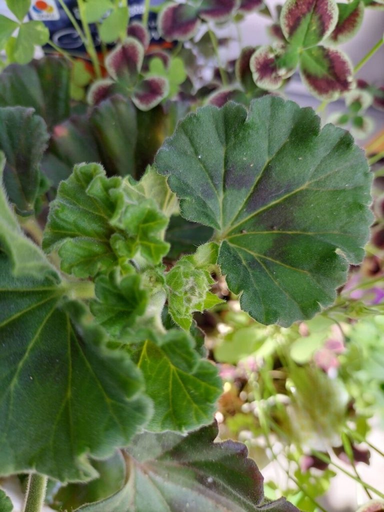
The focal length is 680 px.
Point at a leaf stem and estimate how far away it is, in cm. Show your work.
Location: (218, 57)
Endpoints: (209, 27), (226, 85)
Apparent size = sqrt((226 - 209)^2 + (85 - 27)^2) = 60 px
Physical size: about 2.3 cm
Depth = focal length * physical size / apparent size = 680 * 2.3 / 60 = 26.1 cm
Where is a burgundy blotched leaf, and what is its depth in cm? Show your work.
Location: (326, 72)
Endpoints: (303, 51), (346, 91)
Apparent size = sqrt((346 - 303)^2 + (91 - 51)^2) = 59 px
Physical size: about 2.0 cm
Depth = focal length * physical size / apparent size = 680 * 2.0 / 59 = 23.1 cm
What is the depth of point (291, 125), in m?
0.190
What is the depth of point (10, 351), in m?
0.175
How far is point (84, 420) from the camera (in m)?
0.168
